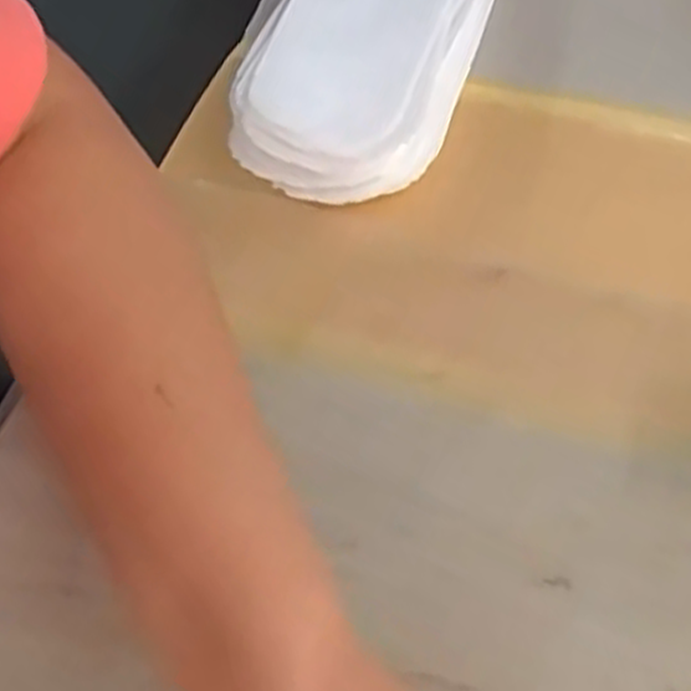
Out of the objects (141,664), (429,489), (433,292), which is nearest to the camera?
(141,664)

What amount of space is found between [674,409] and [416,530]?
112 mm

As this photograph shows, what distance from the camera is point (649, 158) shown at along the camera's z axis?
17.40 inches

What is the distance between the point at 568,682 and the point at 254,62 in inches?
10.92

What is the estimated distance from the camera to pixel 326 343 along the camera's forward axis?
0.383 meters

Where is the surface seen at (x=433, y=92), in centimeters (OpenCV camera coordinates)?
(3.9, -11.2, 41.4)

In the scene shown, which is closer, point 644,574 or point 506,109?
point 644,574

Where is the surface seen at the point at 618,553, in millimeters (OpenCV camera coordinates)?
(96, 73, 341)

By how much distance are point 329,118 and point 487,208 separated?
3.35 inches

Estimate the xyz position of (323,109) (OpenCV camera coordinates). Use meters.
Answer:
(-0.009, -0.100, 0.399)

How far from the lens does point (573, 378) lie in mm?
376

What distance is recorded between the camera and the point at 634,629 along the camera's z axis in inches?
12.80

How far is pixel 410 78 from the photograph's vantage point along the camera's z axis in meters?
0.408

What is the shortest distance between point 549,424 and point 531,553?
52 millimetres

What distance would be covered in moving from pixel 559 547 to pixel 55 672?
0.176 m

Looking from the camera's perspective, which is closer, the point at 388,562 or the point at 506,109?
the point at 388,562

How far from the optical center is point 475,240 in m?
0.416

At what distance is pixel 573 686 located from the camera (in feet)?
1.048

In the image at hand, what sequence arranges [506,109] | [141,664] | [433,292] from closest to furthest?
[141,664] → [433,292] → [506,109]

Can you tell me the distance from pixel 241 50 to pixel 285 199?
0.117m

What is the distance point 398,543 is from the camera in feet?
1.139

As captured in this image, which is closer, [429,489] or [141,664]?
[141,664]

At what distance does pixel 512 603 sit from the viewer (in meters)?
0.335
